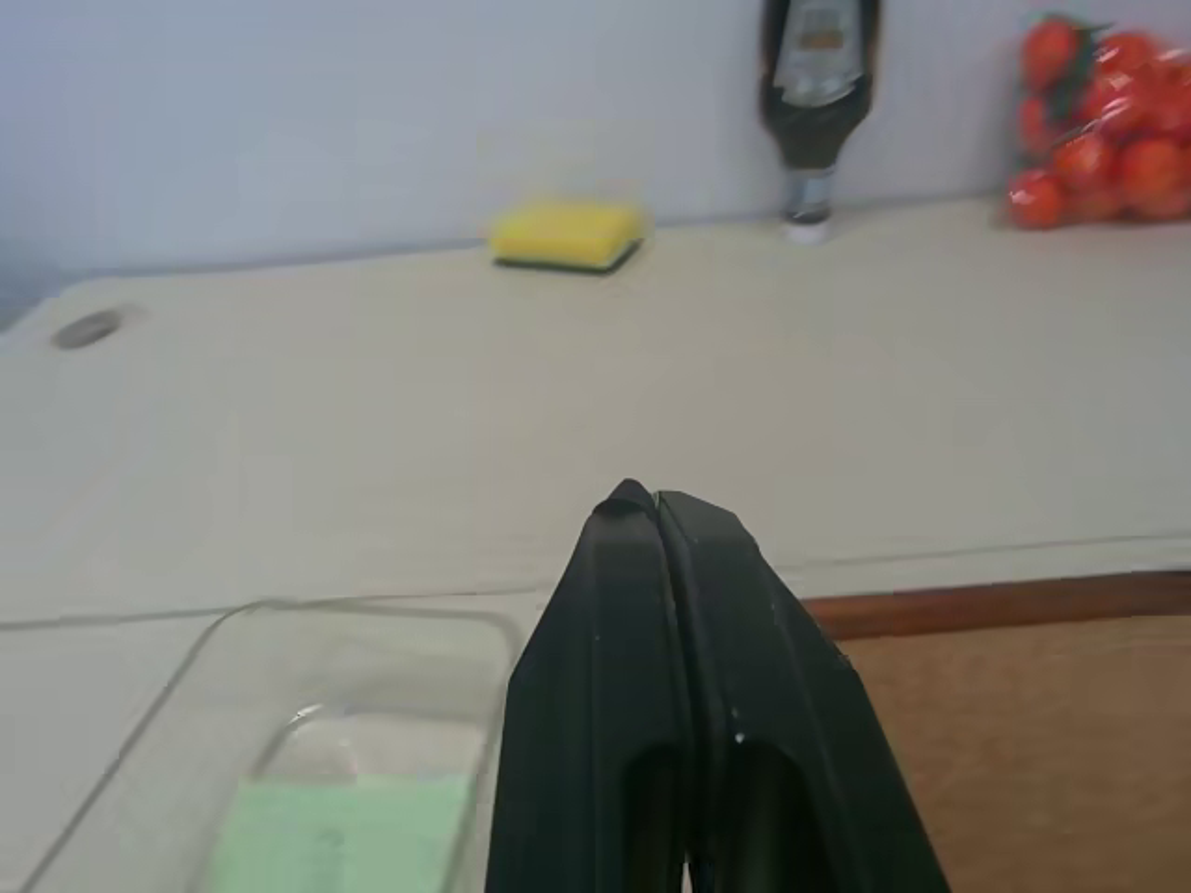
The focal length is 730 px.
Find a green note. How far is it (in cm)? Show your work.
Position in the image: (374, 836)
Opposite edges: (220, 834), (454, 834)
Size in the image = 454 − 220 = 234 px
Physical size ≈ 7.3 cm
Depth = focal length × physical size ÷ size in the image = 730 × 7.3 ÷ 234 = 22.8 cm
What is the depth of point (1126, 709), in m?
0.220
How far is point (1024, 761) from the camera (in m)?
0.211
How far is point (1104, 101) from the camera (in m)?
0.492
